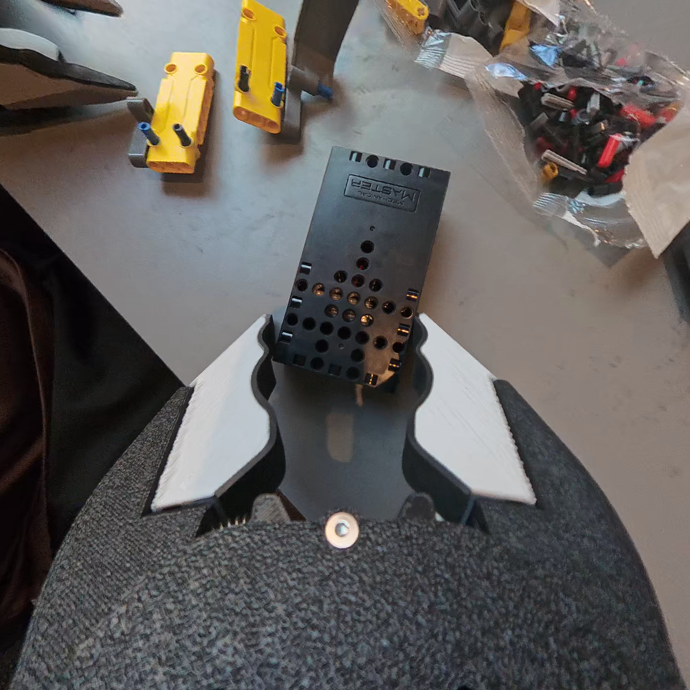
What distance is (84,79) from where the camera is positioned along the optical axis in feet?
0.484

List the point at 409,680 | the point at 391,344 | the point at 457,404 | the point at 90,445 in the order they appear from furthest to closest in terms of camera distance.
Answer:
the point at 90,445
the point at 391,344
the point at 457,404
the point at 409,680

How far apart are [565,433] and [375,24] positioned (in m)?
0.249

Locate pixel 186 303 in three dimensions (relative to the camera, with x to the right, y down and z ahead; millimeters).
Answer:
(-86, -22, 157)

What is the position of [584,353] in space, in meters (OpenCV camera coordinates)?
(0.123, 0.004, 0.148)

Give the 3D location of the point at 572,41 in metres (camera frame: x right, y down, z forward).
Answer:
(0.119, -0.158, 0.151)

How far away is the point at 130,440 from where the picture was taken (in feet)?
0.727

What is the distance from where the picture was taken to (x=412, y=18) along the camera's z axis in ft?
0.519

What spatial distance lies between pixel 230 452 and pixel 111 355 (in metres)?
0.234

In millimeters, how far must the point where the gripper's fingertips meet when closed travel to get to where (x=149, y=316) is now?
106

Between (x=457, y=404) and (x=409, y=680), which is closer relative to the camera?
(x=409, y=680)

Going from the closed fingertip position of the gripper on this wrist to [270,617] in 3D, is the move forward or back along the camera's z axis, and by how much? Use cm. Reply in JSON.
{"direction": "back", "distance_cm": 11.1}

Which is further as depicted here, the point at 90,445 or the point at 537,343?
the point at 90,445

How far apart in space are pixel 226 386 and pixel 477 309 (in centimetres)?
12.7

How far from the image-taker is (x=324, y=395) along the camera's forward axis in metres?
0.151

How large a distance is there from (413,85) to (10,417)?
1.114 ft

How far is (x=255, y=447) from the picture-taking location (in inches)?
2.80

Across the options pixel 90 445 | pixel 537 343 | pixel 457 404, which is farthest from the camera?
pixel 90 445

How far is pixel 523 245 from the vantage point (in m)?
0.154

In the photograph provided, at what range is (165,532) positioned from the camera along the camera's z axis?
5.5 centimetres

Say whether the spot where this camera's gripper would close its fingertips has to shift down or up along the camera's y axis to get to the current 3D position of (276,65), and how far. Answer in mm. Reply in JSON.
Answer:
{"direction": "up", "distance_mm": 134}

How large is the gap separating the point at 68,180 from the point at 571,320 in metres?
0.287

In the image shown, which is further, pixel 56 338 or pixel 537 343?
pixel 56 338

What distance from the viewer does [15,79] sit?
0.142 meters

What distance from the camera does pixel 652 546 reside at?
0.138 metres

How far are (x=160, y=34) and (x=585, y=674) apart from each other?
0.977ft

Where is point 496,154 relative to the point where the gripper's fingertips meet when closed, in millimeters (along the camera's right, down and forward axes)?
(84, -90, 6)
